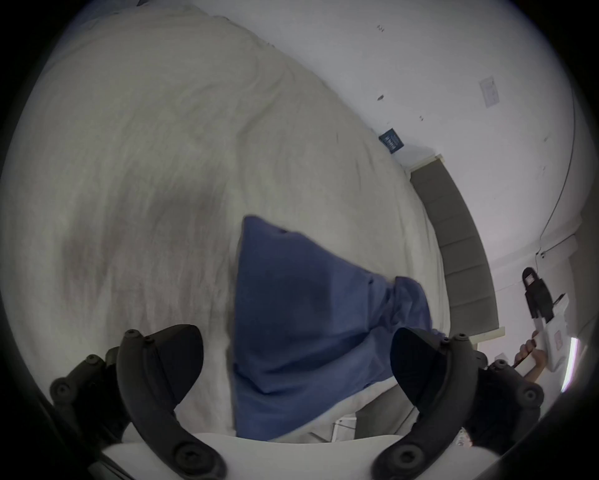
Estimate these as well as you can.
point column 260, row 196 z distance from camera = 16.0 cm
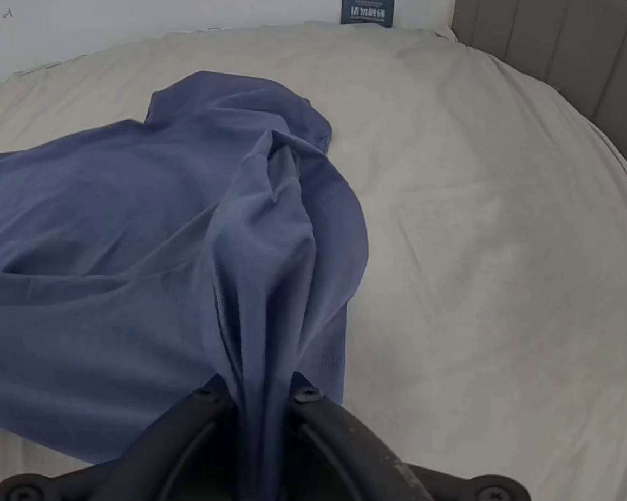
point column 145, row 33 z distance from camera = 73.2 cm
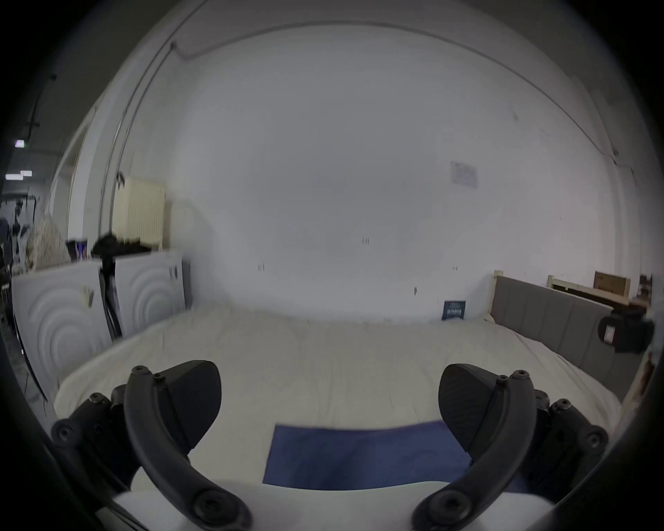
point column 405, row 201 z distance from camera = 110.4 cm
